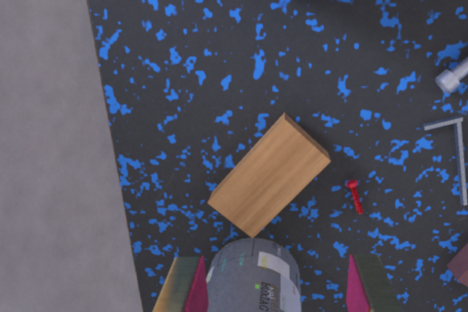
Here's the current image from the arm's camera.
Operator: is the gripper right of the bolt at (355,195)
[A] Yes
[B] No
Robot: B
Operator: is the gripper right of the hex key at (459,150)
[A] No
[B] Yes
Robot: A
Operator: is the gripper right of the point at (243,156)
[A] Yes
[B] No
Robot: A
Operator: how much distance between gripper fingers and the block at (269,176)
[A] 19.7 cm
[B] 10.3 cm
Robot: B
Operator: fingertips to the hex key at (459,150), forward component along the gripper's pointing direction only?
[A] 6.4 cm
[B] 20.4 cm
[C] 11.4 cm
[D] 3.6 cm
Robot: C
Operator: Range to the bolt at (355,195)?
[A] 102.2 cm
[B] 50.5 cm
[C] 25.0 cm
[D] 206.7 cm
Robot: C
